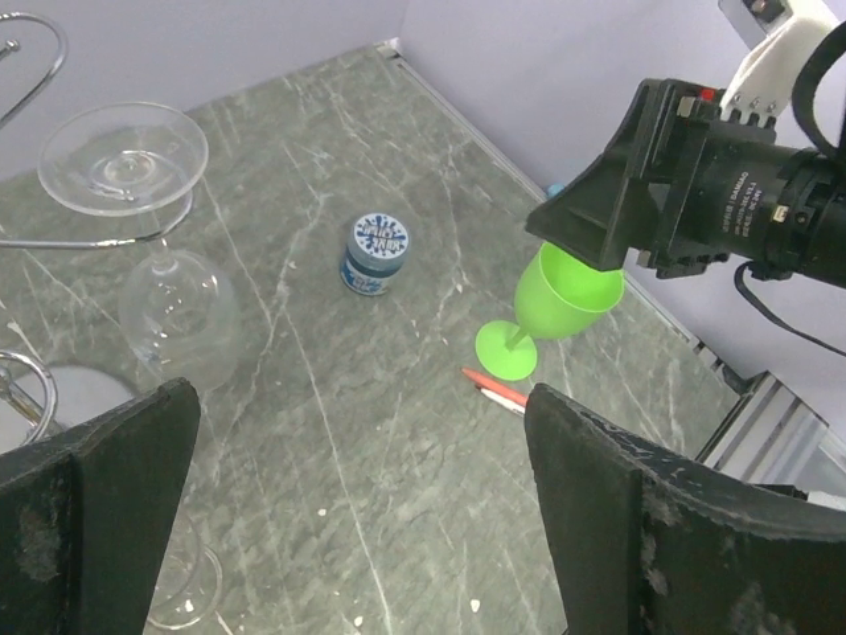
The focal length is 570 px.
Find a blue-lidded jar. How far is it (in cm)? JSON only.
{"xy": [378, 244], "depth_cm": 58.6}
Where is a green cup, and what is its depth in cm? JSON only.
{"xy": [569, 291], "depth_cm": 49.2}
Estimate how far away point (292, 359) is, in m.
0.581
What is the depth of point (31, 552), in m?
0.078
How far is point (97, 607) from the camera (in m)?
0.096
